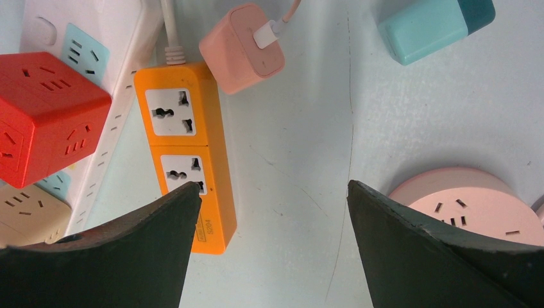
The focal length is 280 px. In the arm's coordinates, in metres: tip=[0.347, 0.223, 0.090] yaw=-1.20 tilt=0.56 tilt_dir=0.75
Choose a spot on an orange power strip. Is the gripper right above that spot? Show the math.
Orange power strip: at (176, 89)
Going straight down, the gripper lands at: (295, 142)
Offset right in the image ≈ -0.077 m
Offset up in the image ≈ 0.044 m
Image right, in the arm's axes = (cos(yaw), sin(yaw)) = (cos(-1.20), sin(-1.20)) = (0.362, -0.932)
Image up, in the arm's axes = (-sin(yaw), cos(yaw)) = (0.932, 0.362)
Move = offset right · image right + offset up · image up = -0.077 · (0.362, -0.932) + 0.044 · (0.932, 0.362) = (0.013, 0.088) m
New position = tip + move = (0.347, 0.223) + (0.013, 0.088) = (0.360, 0.311) m
Distance to move = √(0.013² + 0.088²) = 0.089 m
Lined up (within 0.02 m)? 0.089 ≥ 0.02, so no
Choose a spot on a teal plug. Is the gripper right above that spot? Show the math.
Teal plug: at (433, 22)
Going straight down, the gripper lands at: (295, 142)
Offset right in the image ≈ 0.074 m
Offset up in the image ≈ 0.082 m
Image right, in the arm's axes = (cos(yaw), sin(yaw)) = (cos(-1.20), sin(-1.20)) = (0.362, -0.932)
Image up, in the arm's axes = (-sin(yaw), cos(yaw)) = (0.932, 0.362)
Move = offset right · image right + offset up · image up = 0.074 · (0.362, -0.932) + 0.082 · (0.932, 0.362) = (0.103, -0.039) m
New position = tip + move = (0.347, 0.223) + (0.103, -0.039) = (0.450, 0.184) m
Distance to move = √(0.103² + (-0.039)²) = 0.110 m
Lined up (within 0.02 m)? 0.110 ≥ 0.02, so no
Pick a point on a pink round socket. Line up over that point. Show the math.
Pink round socket: at (458, 195)
Going straight down, the gripper lands at: (295, 142)
Offset right in the image ≈ 0.113 m
Offset up in the image ≈ -0.020 m
Image right, in the arm's axes = (cos(yaw), sin(yaw)) = (cos(-1.20), sin(-1.20)) = (0.362, -0.932)
Image up, in the arm's axes = (-sin(yaw), cos(yaw)) = (0.932, 0.362)
Move = offset right · image right + offset up · image up = 0.113 · (0.362, -0.932) + (-0.020) · (0.932, 0.362) = (0.022, -0.113) m
New position = tip + move = (0.347, 0.223) + (0.022, -0.113) = (0.369, 0.110) m
Distance to move = √(0.022² + (-0.113)²) = 0.115 m
Lined up already (within 0.02 m)? 0.115 ≥ 0.02, so no
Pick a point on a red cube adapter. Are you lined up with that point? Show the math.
Red cube adapter: at (53, 104)
Going straight down, the gripper lands at: (295, 142)
Offset right in the image ≈ -0.134 m
Offset up in the image ≈ 0.040 m
Image right, in the arm's axes = (cos(yaw), sin(yaw)) = (cos(-1.20), sin(-1.20)) = (0.362, -0.932)
Image up, in the arm's axes = (-sin(yaw), cos(yaw)) = (0.932, 0.362)
Move = offset right · image right + offset up · image up = -0.134 · (0.362, -0.932) + 0.040 · (0.932, 0.362) = (-0.011, 0.139) m
New position = tip + move = (0.347, 0.223) + (-0.011, 0.139) = (0.336, 0.362) m
Distance to move = √((-0.011)² + 0.139²) = 0.139 m
Lined up (within 0.02 m)? 0.139 ≥ 0.02, so no
